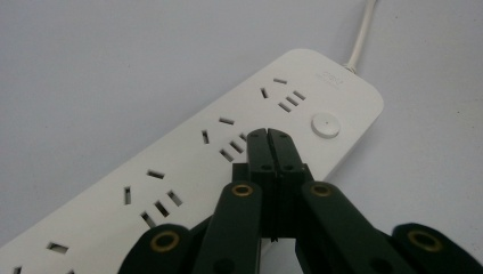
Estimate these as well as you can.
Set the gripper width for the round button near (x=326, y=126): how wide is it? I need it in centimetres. 1.4 cm.
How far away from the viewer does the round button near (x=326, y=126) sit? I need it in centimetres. 12.4 cm.
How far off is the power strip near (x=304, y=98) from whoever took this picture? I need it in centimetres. 13.7 cm.
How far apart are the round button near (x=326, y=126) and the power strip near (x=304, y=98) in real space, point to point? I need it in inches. 0.9 in.
